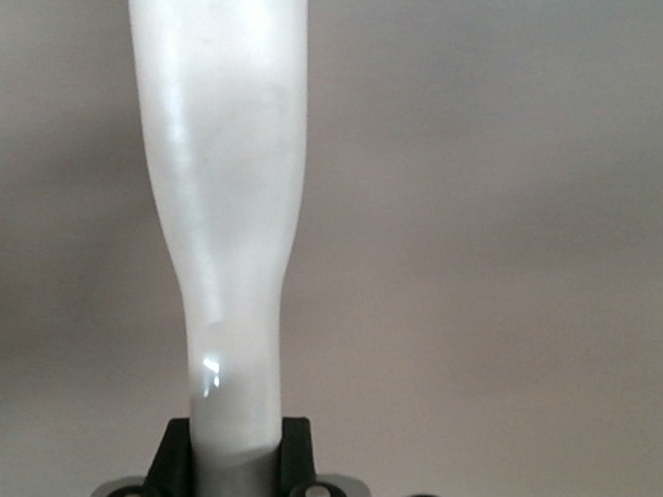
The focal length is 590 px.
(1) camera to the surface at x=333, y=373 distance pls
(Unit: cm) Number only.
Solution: 31.7
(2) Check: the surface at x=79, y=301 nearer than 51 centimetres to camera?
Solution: yes
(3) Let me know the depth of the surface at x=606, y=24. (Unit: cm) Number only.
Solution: 26.2
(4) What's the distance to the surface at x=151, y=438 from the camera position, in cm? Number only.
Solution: 32.5
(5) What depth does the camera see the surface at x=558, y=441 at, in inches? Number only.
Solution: 13.6
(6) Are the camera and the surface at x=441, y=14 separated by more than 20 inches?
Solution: no
